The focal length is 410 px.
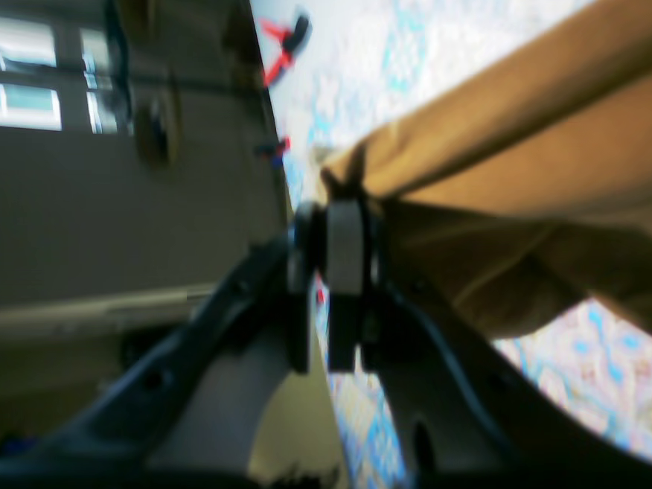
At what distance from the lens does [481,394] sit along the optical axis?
0.060 meters

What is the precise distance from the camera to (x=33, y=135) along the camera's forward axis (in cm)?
199.2

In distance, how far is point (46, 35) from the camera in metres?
2.590

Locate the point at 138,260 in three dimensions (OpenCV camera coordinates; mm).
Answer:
(-912, 77, 1994)

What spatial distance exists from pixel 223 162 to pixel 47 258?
3.306 feet

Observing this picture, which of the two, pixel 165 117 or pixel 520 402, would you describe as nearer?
pixel 520 402

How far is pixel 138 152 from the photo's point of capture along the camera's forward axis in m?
2.188

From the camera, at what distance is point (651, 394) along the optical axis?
12.77 inches

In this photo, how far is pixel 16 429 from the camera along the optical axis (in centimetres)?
300.0

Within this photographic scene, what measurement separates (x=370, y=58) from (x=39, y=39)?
2.852 m

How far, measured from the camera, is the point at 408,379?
8.1 centimetres

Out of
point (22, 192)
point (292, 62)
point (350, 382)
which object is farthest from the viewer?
point (22, 192)

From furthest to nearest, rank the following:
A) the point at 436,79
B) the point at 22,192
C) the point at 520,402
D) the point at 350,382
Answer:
the point at 22,192, the point at 350,382, the point at 436,79, the point at 520,402

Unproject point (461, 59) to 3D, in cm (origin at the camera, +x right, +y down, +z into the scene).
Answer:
(16.2, -22.1, 48.0)

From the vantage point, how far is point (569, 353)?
1.247ft

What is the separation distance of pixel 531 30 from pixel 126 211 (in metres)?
2.042

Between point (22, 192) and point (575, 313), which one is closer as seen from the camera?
point (575, 313)

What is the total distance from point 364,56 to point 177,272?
1.672 meters

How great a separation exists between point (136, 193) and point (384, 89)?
1.834m

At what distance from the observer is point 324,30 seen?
75.6 centimetres

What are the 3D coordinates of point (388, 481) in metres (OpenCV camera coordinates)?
(0.098, 0.373, 0.624)

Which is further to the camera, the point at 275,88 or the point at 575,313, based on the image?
the point at 275,88

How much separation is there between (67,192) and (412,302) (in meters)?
2.278
